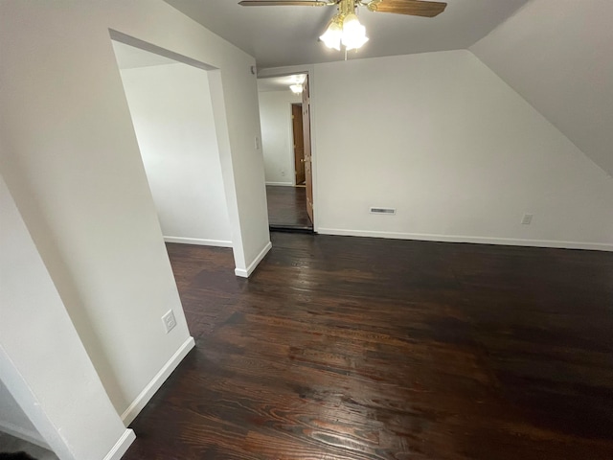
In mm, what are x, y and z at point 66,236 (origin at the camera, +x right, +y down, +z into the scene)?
(-1006, 26, 1087)

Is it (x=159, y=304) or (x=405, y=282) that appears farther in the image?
(x=405, y=282)

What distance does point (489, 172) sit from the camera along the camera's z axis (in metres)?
3.08

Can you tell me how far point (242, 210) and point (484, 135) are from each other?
2.84 m

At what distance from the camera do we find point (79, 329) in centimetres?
117

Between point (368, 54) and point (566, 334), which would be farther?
point (368, 54)

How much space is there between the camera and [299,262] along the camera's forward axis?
3.11 m

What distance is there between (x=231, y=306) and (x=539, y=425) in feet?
7.17

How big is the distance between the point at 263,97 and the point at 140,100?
3909mm

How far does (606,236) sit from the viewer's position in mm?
2977

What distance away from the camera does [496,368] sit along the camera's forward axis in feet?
5.50

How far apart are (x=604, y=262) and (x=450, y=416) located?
2.90 meters

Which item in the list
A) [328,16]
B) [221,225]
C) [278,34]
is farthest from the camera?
[221,225]

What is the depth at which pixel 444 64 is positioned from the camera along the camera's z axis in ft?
9.36

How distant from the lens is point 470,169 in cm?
312

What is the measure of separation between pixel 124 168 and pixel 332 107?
263cm

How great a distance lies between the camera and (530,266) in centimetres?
280

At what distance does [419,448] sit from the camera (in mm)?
1285

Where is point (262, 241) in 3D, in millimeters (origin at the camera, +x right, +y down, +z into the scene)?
(-546, 138, 3246)

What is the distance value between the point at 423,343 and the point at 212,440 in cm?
147

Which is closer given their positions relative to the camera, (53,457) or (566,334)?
(53,457)

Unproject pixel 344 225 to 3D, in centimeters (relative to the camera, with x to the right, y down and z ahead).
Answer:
(55, -6, 379)

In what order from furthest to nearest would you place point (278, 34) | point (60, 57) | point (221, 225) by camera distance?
point (221, 225) → point (278, 34) → point (60, 57)
